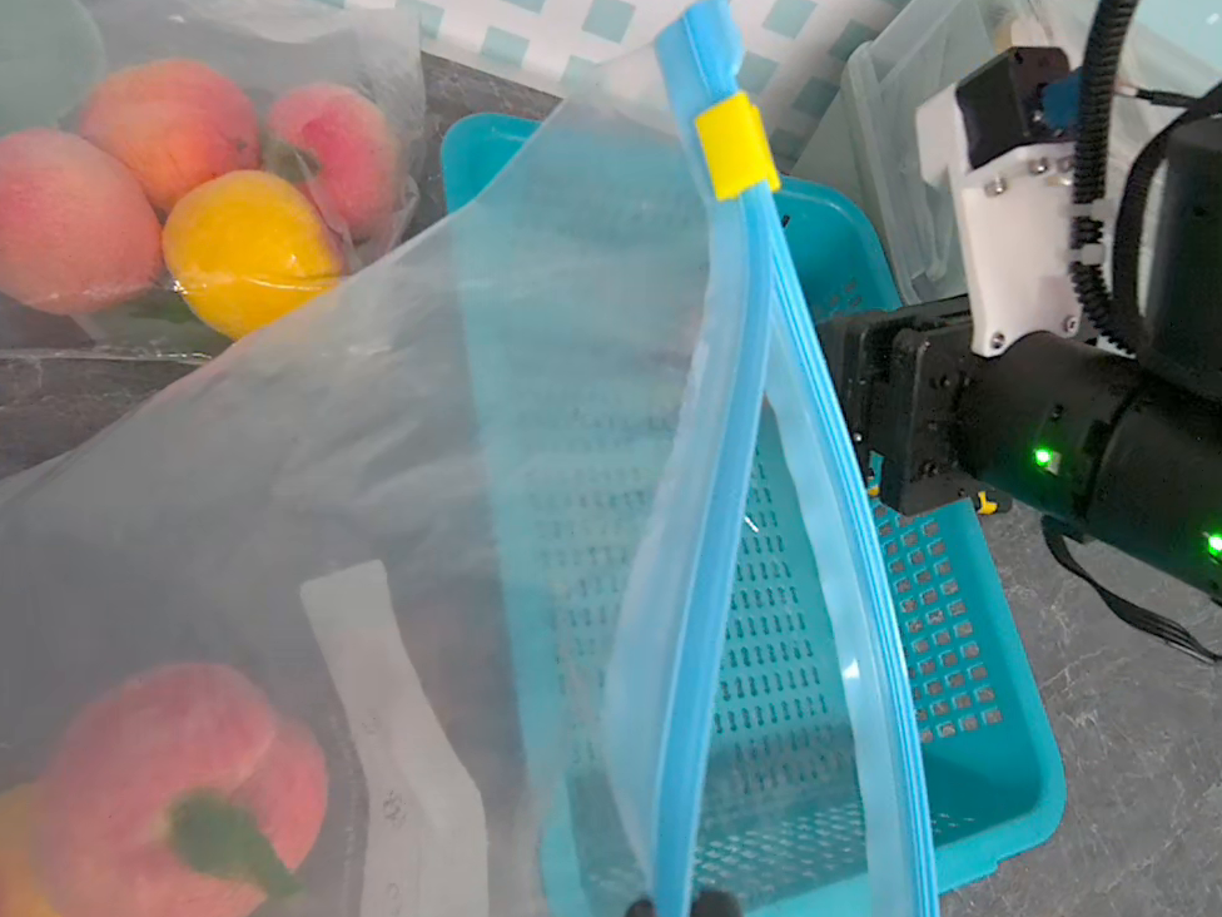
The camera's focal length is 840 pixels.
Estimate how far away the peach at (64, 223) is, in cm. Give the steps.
True span: about 6.7 cm
Edge pixels: (19, 301), (106, 154)
Span in the image = sqrt((106 - 19)^2 + (301 - 154)^2) = 171 px
Depth = focal length * true span / span in the image = 840 * 6.7 / 171 = 32.9 cm
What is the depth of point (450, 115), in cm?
53.1
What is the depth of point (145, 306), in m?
0.366
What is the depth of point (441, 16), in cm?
56.7
